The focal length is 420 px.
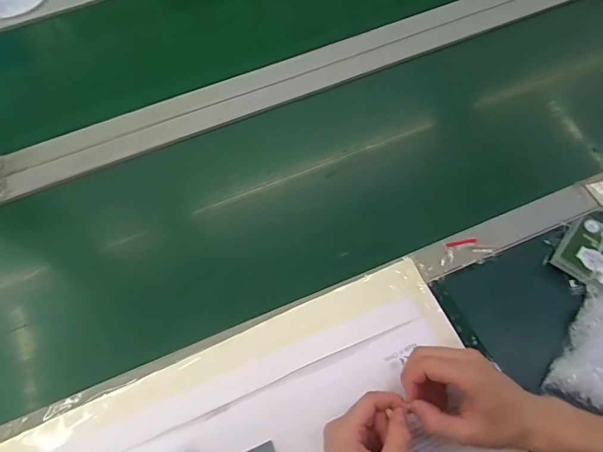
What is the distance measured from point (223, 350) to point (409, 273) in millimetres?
232

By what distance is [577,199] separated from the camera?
53.9 centimetres

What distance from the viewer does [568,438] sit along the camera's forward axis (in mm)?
356

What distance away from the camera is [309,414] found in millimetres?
449

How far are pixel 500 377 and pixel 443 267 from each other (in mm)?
152

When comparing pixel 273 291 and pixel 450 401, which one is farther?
pixel 273 291

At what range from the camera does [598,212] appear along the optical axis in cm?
50.4

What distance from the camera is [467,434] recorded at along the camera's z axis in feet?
1.20

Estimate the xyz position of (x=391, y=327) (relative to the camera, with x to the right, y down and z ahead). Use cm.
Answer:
(10.3, 11.6, 47.8)

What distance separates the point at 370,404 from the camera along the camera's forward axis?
0.39 metres

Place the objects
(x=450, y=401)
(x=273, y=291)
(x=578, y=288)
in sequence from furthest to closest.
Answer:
1. (x=273, y=291)
2. (x=578, y=288)
3. (x=450, y=401)

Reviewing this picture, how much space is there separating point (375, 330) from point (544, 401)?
0.18 meters

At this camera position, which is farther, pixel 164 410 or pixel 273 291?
pixel 273 291

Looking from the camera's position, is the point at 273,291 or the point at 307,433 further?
the point at 273,291

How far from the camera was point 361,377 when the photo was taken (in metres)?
0.46

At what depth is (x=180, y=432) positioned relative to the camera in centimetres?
45.2

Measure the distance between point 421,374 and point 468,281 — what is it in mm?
156

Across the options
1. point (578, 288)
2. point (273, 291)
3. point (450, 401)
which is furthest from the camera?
point (273, 291)

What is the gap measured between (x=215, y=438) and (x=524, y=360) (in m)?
0.34

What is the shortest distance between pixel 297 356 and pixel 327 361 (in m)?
0.04

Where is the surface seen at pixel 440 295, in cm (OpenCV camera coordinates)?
(16.3, 8.2, 49.0)

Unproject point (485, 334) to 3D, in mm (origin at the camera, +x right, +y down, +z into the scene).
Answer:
(206, 122, 464)

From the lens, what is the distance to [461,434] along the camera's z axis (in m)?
0.37
